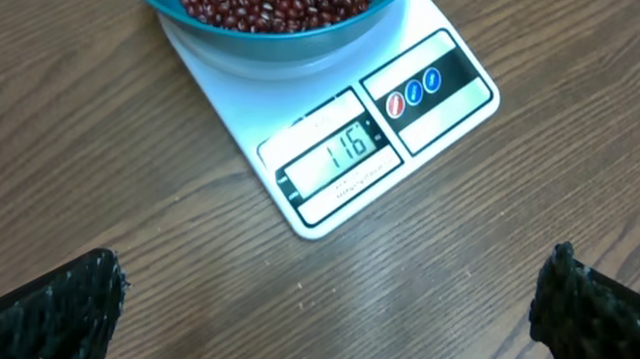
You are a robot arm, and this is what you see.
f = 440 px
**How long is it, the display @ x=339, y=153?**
Around 5.1 centimeters

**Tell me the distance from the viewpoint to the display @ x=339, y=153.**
Around 25.3 centimeters

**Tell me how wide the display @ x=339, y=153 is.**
Around 2.1 centimeters

